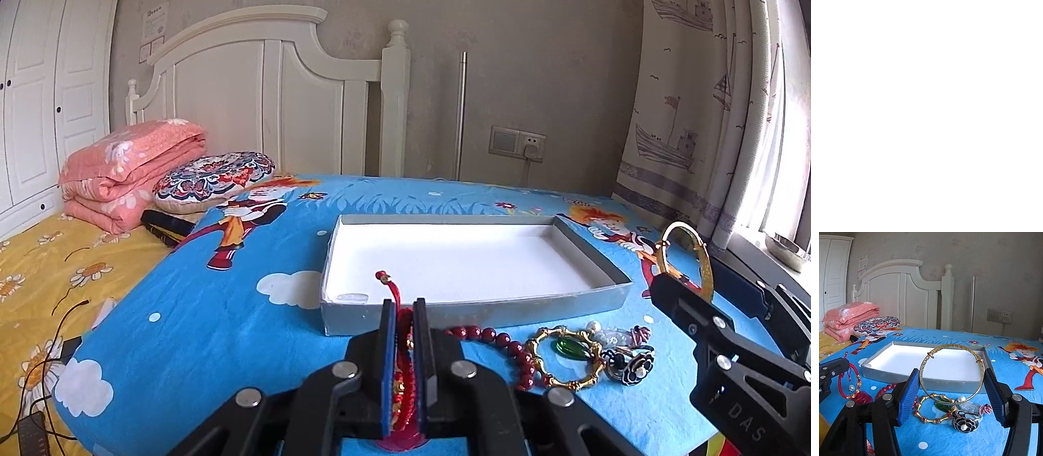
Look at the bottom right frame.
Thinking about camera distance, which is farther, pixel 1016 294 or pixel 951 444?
pixel 1016 294

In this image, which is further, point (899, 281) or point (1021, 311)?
point (899, 281)

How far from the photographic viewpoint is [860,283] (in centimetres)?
158.1

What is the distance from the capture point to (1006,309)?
0.773 meters

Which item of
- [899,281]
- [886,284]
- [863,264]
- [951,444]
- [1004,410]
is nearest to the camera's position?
[1004,410]

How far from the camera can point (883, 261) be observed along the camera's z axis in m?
1.248

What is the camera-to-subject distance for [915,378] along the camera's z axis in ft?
0.342

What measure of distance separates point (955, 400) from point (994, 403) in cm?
15.8

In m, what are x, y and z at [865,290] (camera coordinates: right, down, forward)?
(-0.856, -0.656, 1.446)

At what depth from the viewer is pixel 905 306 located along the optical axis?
1158mm

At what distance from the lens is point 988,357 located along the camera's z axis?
0.314 metres

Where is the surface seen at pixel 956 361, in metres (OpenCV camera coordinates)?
(0.071, 0.048, 0.358)

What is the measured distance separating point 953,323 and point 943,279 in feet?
1.145

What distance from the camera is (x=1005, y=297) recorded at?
75.1 centimetres

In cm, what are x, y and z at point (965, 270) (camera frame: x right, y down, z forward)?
(23.3, -54.1, 84.1)

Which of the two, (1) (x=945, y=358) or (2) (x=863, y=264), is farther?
(2) (x=863, y=264)

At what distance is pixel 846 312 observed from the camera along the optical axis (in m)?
1.006

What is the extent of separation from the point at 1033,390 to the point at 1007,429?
0.128 metres

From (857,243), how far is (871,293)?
1.222m

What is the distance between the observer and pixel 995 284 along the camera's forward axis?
0.764m

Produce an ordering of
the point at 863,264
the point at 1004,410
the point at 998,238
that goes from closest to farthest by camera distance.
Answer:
the point at 1004,410
the point at 998,238
the point at 863,264

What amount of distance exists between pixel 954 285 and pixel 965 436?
965 millimetres

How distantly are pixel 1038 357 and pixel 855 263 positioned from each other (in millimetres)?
2435
